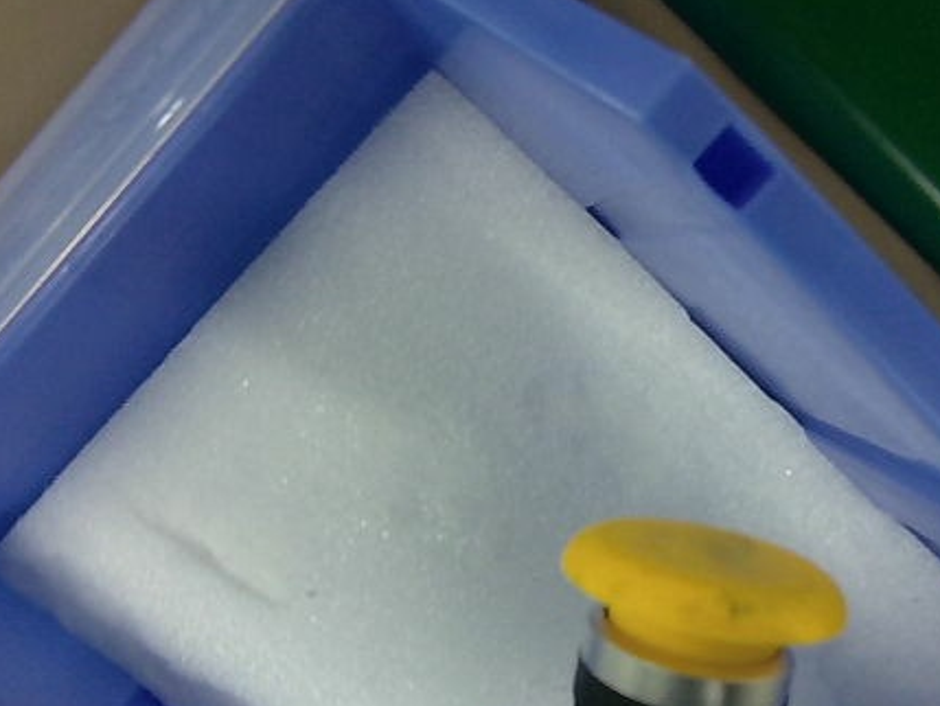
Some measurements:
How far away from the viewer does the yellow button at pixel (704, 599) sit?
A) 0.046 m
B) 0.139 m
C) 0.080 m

B

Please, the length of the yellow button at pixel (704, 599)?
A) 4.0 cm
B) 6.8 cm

A

